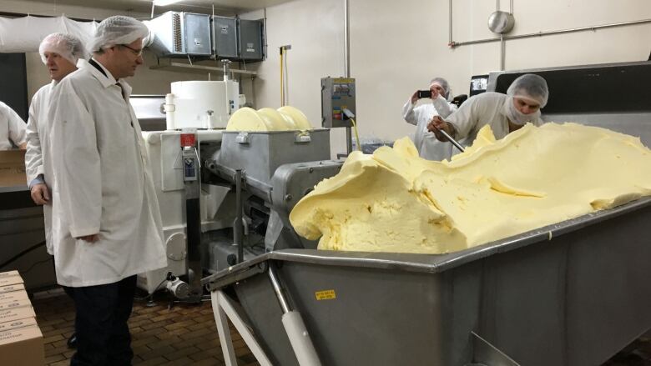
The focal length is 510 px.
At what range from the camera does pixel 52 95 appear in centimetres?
168

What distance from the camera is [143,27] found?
1846mm

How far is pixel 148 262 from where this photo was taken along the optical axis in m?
1.85

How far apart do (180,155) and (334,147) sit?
270cm

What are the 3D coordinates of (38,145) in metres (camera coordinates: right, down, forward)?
(-1.24, -0.16, 2.20)

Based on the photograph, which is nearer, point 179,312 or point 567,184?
point 567,184

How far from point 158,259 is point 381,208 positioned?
3.53ft

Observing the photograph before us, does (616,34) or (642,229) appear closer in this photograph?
(642,229)

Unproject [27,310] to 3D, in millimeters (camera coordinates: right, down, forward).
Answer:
(-776, 332, 1325)

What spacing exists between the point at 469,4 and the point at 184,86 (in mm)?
2281

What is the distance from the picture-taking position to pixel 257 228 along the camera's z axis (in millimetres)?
2854

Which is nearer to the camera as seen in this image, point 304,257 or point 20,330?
point 304,257

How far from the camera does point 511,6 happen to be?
12.2 feet

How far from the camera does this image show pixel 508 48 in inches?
149

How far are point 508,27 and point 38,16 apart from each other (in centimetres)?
467

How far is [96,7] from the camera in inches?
229

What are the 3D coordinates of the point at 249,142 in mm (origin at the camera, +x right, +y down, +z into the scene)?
(-377, -200, 2545)

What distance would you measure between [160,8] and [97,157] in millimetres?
5004

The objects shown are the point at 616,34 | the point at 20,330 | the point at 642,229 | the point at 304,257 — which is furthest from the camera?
the point at 616,34

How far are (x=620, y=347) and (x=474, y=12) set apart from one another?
317 centimetres

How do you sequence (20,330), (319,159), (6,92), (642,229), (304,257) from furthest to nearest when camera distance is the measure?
(6,92)
(319,159)
(642,229)
(20,330)
(304,257)

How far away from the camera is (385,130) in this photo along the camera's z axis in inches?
189

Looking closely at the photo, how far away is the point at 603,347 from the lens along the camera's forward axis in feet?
4.16
